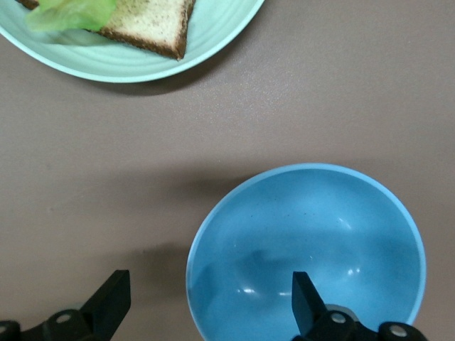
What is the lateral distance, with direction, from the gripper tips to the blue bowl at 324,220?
74 millimetres to the right.
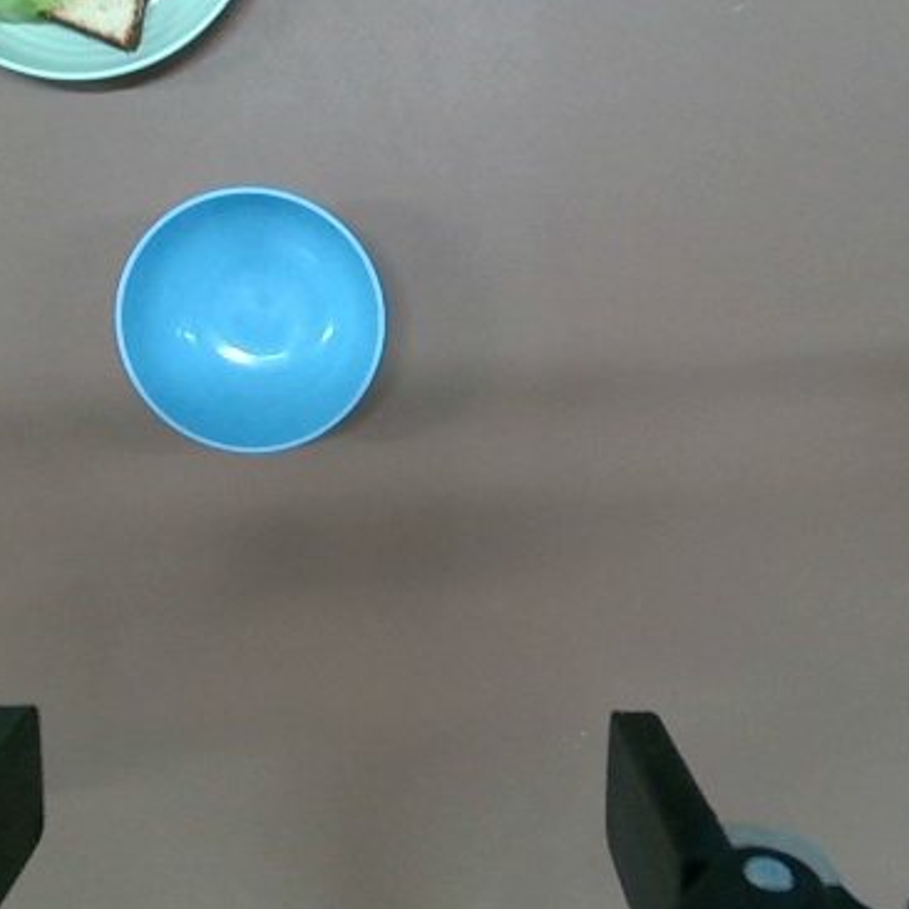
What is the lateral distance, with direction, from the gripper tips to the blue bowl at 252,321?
65 millimetres to the left.
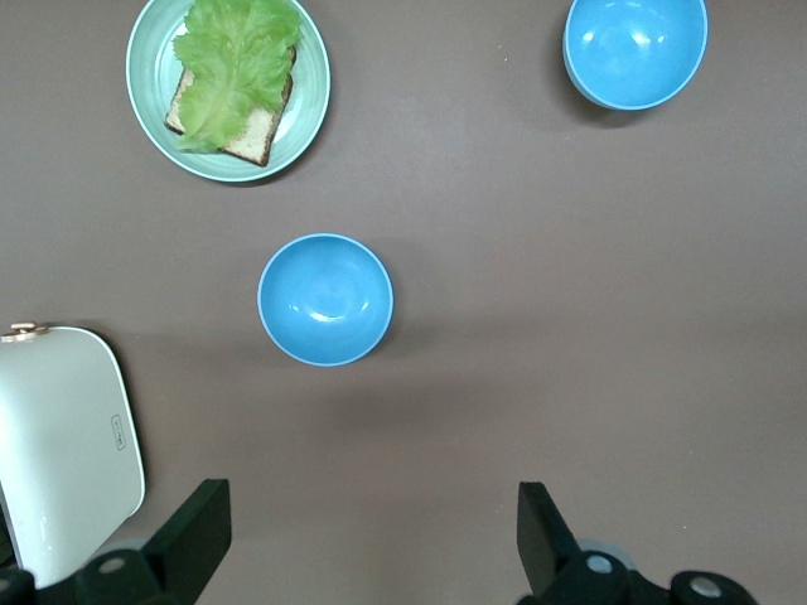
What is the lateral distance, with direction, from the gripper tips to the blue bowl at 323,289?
80 millimetres to the left.
